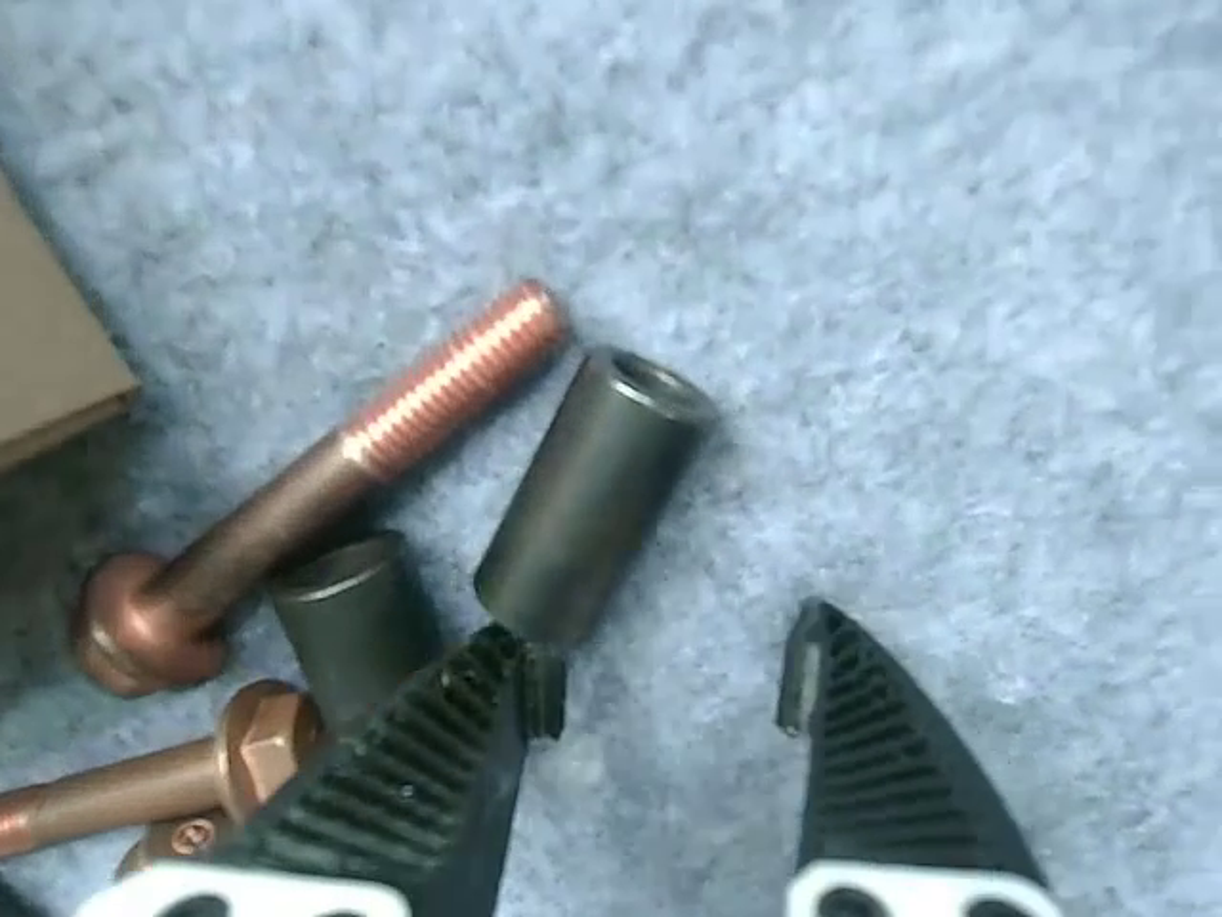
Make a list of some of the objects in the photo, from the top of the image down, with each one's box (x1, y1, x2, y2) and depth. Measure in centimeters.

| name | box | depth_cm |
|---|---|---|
| cardboard box | [0, 176, 137, 472] | 9.3 |
| copper bolt | [73, 281, 567, 695] | 10.5 |
| black metal cylinder | [474, 348, 716, 648] | 9.5 |
| black metal cylinder | [269, 531, 441, 734] | 10.3 |
| copper bolt | [0, 680, 321, 858] | 11.2 |
| copper bolt | [115, 810, 231, 879] | 12.4 |

